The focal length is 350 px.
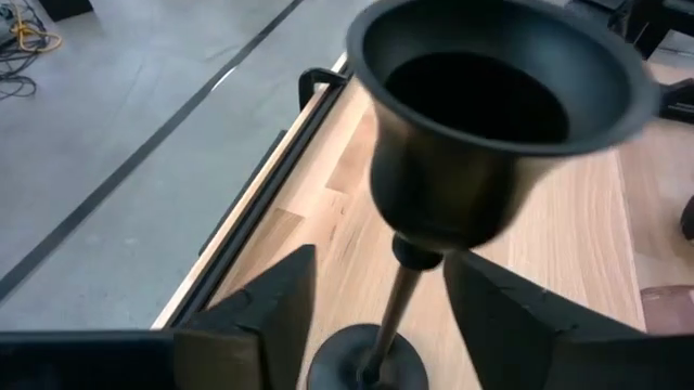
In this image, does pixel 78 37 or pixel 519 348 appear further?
pixel 78 37

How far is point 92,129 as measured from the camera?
175.1 cm

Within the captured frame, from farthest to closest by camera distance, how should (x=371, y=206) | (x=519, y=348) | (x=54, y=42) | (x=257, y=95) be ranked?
(x=54, y=42) > (x=257, y=95) > (x=371, y=206) > (x=519, y=348)

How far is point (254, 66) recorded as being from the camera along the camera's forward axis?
2.082 m

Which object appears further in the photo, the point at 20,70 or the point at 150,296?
the point at 20,70

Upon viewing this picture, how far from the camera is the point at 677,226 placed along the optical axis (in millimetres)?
445

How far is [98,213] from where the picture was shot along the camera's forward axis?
1.445m

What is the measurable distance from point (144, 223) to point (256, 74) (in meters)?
1.073

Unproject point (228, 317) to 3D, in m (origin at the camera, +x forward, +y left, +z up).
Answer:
(0.062, 0.022, -0.021)

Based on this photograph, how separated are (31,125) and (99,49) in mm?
707

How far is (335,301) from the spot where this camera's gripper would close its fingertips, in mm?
288

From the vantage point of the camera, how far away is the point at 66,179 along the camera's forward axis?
5.107 ft

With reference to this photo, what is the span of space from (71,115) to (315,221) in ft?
6.645

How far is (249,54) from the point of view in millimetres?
2162

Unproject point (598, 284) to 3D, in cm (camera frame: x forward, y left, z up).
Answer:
(39.7, -28.3, -9.8)

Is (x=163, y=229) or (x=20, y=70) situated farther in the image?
(x=20, y=70)

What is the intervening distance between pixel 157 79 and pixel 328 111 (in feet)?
6.149

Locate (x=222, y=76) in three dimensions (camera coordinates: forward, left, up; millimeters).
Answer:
(2021, 736, 709)

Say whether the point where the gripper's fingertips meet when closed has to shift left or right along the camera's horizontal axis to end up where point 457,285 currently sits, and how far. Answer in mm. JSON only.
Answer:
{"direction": "right", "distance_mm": 19}

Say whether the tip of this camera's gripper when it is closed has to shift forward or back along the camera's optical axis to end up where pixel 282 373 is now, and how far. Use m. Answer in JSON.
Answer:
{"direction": "back", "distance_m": 0.037}

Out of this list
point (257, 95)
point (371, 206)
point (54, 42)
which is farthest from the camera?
point (54, 42)

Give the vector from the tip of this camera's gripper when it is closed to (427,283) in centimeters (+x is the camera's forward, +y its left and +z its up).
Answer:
(28.4, -7.7, -7.6)

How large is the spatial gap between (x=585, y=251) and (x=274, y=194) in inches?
15.47

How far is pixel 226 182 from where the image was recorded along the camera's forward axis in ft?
5.055

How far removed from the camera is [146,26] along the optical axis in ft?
7.739

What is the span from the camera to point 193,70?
205.7cm

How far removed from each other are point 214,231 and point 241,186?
23.6 centimetres
